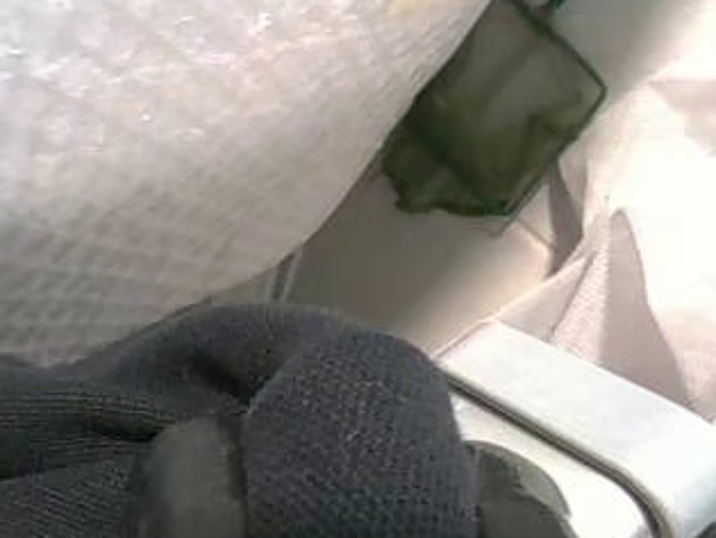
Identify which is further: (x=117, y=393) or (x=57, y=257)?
(x=57, y=257)

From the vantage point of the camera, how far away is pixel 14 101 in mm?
138

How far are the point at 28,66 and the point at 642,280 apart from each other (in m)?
0.28

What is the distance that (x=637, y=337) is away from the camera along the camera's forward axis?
36.6 cm

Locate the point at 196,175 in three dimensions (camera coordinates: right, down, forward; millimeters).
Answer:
(-36, -21, 208)

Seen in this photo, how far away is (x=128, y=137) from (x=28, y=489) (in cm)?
8.2

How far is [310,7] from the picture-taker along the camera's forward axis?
194 mm

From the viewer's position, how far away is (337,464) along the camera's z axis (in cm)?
6.9

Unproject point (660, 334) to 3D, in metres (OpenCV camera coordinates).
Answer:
(0.111, 0.025, 0.356)

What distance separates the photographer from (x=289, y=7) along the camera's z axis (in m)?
0.19

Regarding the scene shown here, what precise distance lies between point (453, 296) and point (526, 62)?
12.1 cm

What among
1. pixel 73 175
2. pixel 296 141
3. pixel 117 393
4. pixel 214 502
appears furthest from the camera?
pixel 296 141

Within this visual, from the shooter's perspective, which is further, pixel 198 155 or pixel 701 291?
pixel 701 291

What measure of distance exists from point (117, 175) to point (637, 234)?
248 mm

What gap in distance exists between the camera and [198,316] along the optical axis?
0.388ft

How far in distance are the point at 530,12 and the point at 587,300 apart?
134 mm

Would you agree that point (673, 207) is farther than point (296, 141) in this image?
Yes

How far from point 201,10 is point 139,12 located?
1.7cm

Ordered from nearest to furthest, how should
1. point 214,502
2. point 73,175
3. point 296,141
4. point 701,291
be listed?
1. point 214,502
2. point 73,175
3. point 296,141
4. point 701,291

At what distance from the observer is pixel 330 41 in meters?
0.21

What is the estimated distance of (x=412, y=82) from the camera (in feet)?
0.93

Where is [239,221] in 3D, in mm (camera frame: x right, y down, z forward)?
(-32, -13, 249)

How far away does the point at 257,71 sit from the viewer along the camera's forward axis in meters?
0.20
